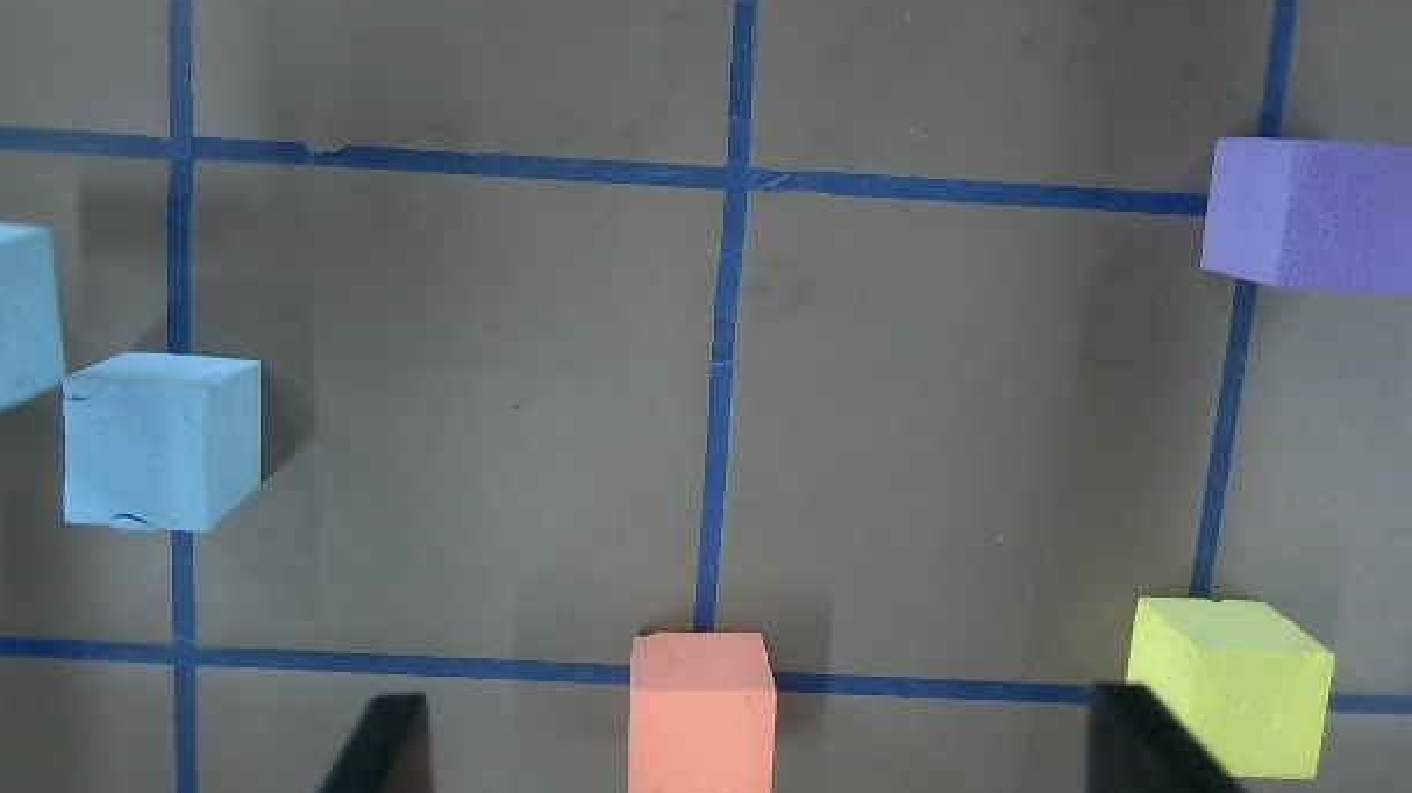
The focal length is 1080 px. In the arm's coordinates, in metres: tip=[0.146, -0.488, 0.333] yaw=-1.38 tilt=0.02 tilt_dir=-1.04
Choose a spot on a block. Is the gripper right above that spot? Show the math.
Block: at (701, 747)
Going straight down, the gripper lands at: (684, 374)
Offset right in the image ≈ 0.002 m
Offset up in the image ≈ -0.155 m
Image right, in the arm's axes = (cos(yaw), sin(yaw)) = (cos(-1.38), sin(-1.38)) = (0.190, -0.982)
Image up, in the arm's axes = (-sin(yaw), cos(yaw)) = (0.982, 0.190)
Move = offset right · image right + offset up · image up = 0.002 · (0.190, -0.982) + (-0.155) · (0.982, 0.190) = (-0.152, -0.031) m
Goal = tip + move = (0.146, -0.488) + (-0.152, -0.031) = (-0.006, -0.519) m
Distance to move = √((-0.152)² + (-0.031)²) = 0.155 m
Lined up (within 0.02 m)? 0.155 ≥ 0.02, so no
